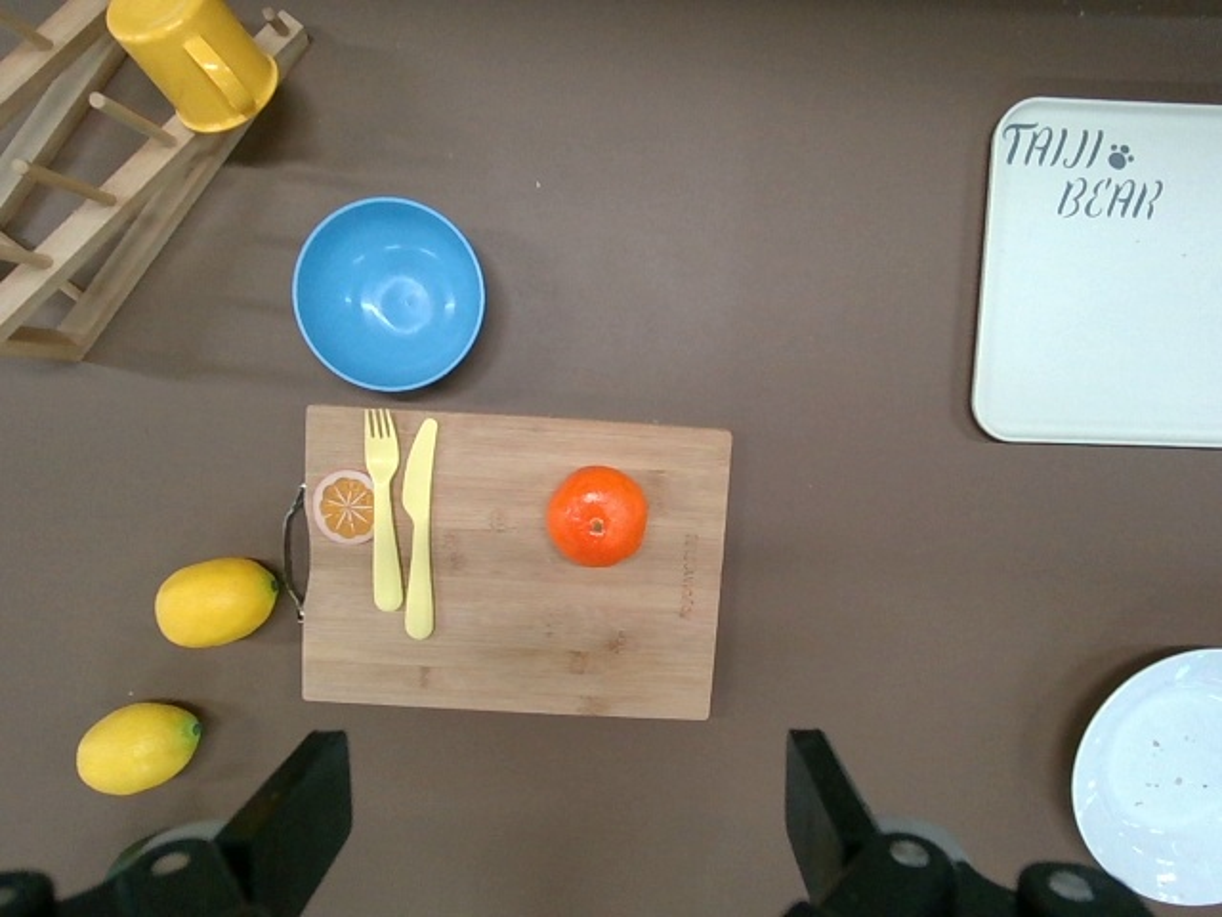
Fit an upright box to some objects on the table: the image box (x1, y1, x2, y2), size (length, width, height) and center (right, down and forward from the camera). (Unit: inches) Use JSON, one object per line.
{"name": "yellow lemon", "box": [155, 558, 279, 648], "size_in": [3.0, 2.4, 2.3], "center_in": [-11.6, 4.2, 22.2]}
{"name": "yellow lemon", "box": [76, 703, 202, 795], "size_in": [2.9, 2.3, 2.4], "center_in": [-14.0, 8.5, 22.5]}
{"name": "blue bowl", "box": [292, 197, 485, 392], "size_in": [5.3, 5.2, 1.8], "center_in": [-6.3, -4.7, 21.9]}

